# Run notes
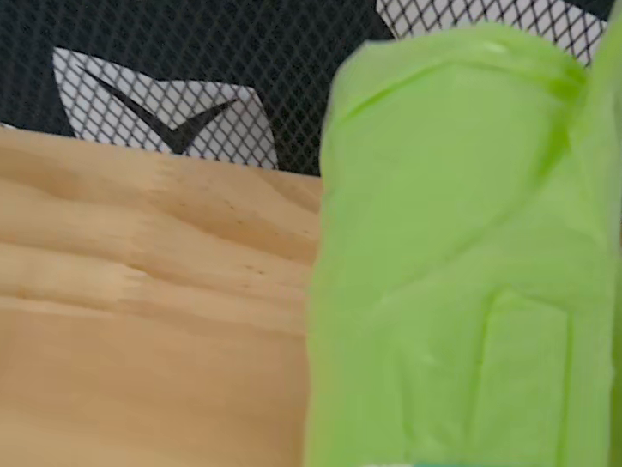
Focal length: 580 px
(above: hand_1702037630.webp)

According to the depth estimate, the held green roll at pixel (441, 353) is 70 millimeters from the camera.
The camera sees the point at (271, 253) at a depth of 176 millimeters.
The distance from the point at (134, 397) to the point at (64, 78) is 264 millimeters.
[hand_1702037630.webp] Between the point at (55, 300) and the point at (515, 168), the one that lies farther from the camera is the point at (55, 300).
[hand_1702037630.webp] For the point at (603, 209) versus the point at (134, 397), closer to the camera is the point at (603, 209).
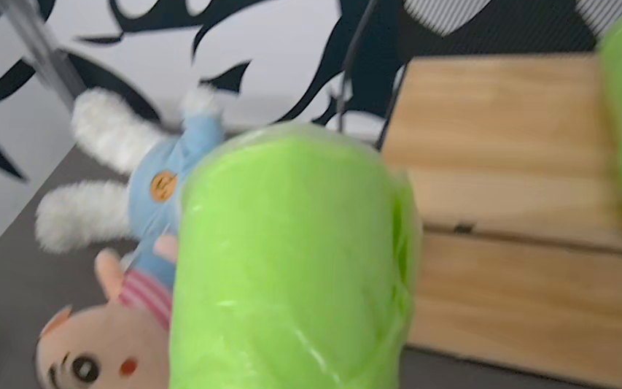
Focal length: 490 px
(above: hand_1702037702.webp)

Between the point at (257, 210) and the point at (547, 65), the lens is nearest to the point at (257, 210).
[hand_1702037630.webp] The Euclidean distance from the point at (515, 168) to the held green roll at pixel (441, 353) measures 27 millimeters.
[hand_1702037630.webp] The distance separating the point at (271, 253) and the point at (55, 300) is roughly 55 millimeters.
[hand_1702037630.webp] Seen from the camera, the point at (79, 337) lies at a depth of 164 millimeters.
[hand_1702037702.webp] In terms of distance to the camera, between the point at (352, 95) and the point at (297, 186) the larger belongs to the point at (352, 95).
